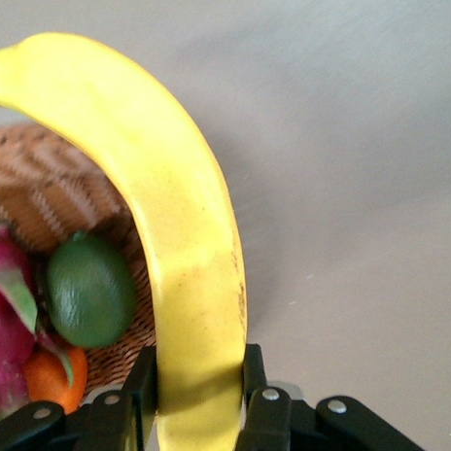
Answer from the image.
Moving the green fruit at (89, 283) away from the photo's centre by pulling: which side is the puller on, left or right? Return JSON.
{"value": "left"}

Which side of centre, left or right, is the only one the banana is present in? Return JSON.
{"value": "left"}

Which wording, farther from or closer to, turns 'the banana is ___ the lens than the green fruit at (89, 283)' into an incorrect statement? Return JSON.
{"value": "farther from"}

To get the green fruit at (89, 283) sharp after focusing on the banana, would the focus have to move closer in? Return JSON.
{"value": "no"}

